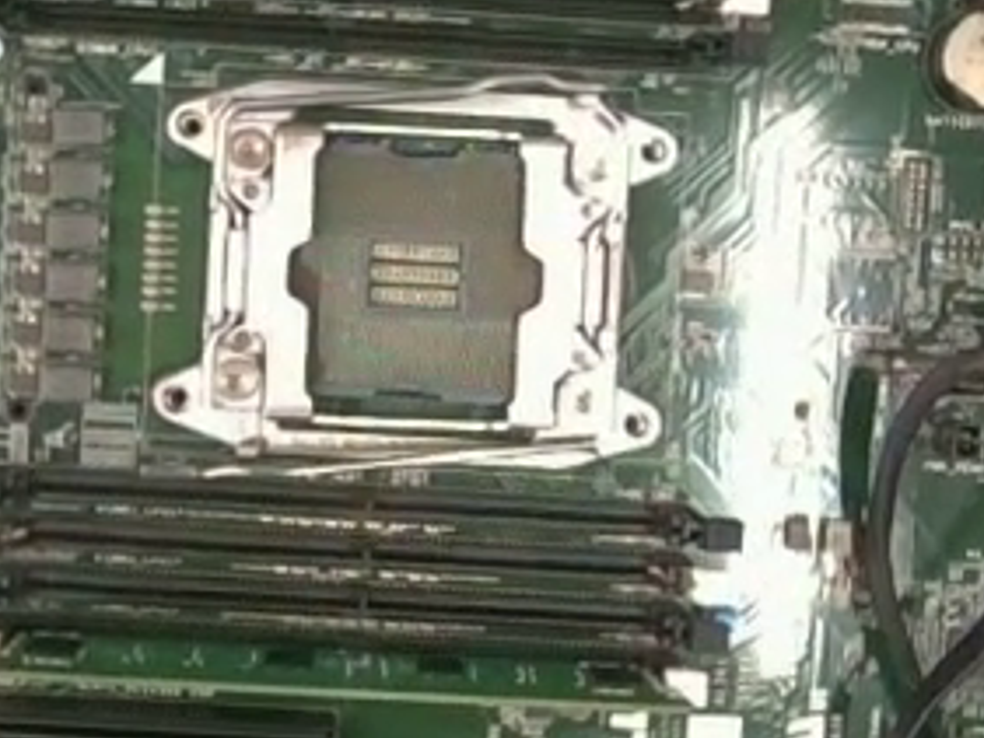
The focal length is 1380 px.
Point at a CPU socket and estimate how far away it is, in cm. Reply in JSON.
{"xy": [411, 246], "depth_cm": 28.0}
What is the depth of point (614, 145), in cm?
27.9
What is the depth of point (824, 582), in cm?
28.6
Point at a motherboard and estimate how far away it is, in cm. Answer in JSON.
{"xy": [320, 278], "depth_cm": 28.0}
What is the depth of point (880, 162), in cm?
28.3
